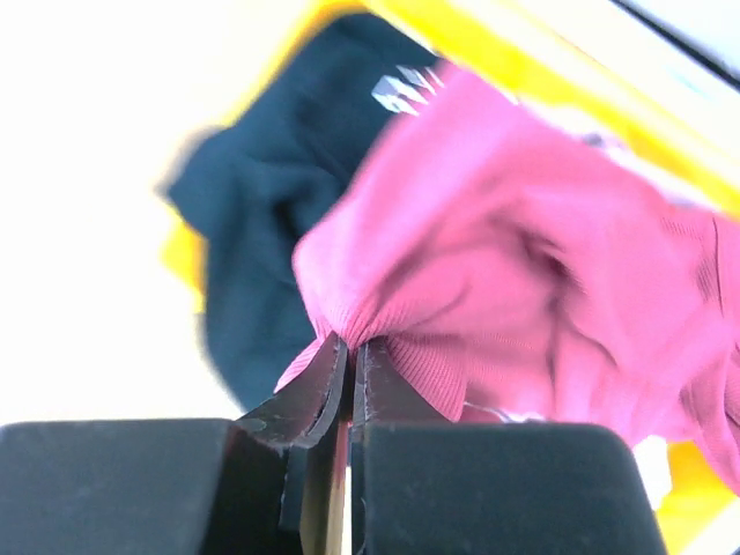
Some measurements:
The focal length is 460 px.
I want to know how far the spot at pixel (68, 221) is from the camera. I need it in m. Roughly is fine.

0.36 metres.

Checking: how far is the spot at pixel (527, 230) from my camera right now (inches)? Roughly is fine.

8 inches.

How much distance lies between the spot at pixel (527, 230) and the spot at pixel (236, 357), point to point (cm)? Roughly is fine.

17 centimetres.

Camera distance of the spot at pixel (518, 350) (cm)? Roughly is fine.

20 centimetres.

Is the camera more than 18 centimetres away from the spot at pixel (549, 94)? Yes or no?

Yes.

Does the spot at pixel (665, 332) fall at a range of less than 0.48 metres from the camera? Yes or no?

Yes.

